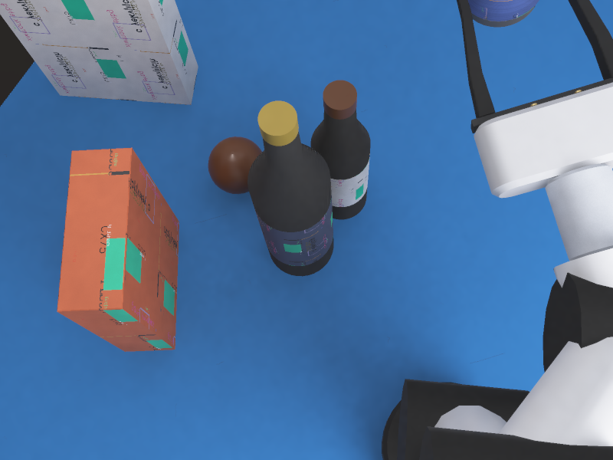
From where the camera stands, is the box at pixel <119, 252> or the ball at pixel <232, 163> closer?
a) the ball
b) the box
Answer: b
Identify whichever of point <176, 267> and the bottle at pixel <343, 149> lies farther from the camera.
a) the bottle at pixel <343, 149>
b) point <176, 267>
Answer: b
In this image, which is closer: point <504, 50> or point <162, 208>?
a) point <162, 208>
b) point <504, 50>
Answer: a
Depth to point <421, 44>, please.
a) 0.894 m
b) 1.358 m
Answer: a
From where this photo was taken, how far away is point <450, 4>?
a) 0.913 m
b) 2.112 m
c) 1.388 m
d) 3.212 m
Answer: a
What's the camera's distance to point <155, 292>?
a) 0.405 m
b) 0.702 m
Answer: b
